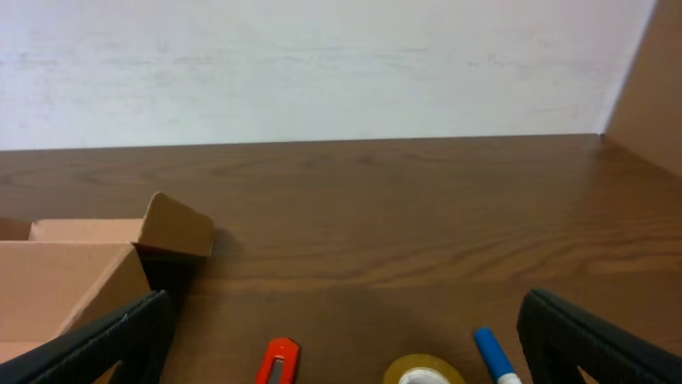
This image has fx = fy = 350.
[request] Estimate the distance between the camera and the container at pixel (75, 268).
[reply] ~0.244 m
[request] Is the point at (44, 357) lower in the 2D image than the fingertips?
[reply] yes
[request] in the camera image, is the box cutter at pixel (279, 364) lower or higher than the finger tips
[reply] lower
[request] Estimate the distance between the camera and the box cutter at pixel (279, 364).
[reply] ~0.255 m
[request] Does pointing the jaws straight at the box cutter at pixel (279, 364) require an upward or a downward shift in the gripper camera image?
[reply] down
